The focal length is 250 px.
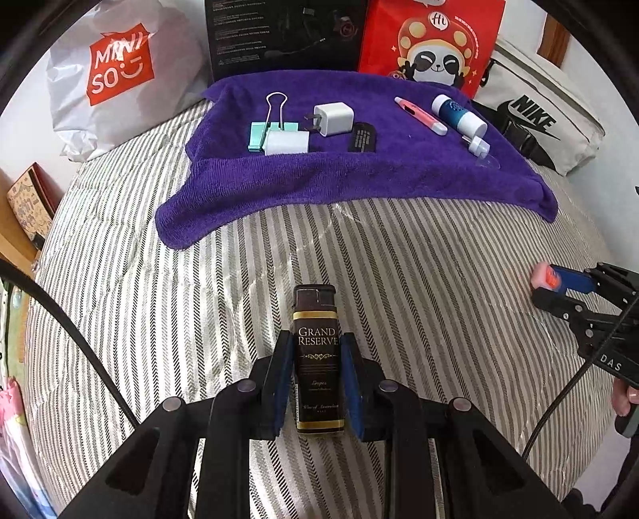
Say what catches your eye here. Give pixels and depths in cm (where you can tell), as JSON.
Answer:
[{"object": "striped bed", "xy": [159, 300], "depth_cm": 13.2}, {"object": "black tag", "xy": [361, 137], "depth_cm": 18.7}, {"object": "Miniso bag", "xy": [119, 72]}, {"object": "purple towel", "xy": [359, 175], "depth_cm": 15.0}, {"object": "red panda bag", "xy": [435, 43]}, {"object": "pink pen", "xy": [419, 116], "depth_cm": 23.4}]

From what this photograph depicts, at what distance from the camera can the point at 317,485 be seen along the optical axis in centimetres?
9.1

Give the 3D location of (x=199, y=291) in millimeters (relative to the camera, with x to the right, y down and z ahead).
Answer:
(-71, 9, 137)

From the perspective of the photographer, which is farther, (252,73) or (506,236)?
(252,73)

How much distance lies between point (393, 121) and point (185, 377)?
1.011 feet

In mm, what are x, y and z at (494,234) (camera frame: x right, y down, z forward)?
(156, -37, 171)

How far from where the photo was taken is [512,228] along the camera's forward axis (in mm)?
177

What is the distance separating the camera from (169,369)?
0.375 ft

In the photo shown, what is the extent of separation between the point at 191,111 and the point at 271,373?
1.104 ft

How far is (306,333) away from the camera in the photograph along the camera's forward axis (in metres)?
0.12

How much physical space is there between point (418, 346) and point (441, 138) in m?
0.24

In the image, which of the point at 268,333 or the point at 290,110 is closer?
the point at 268,333

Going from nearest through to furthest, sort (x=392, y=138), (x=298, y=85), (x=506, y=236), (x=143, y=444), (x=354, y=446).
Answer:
(x=143, y=444)
(x=354, y=446)
(x=506, y=236)
(x=392, y=138)
(x=298, y=85)

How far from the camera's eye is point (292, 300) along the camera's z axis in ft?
0.45

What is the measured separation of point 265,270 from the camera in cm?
14.5

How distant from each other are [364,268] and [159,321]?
0.430 feet

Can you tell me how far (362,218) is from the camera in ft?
0.55

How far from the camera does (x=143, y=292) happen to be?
0.438 ft
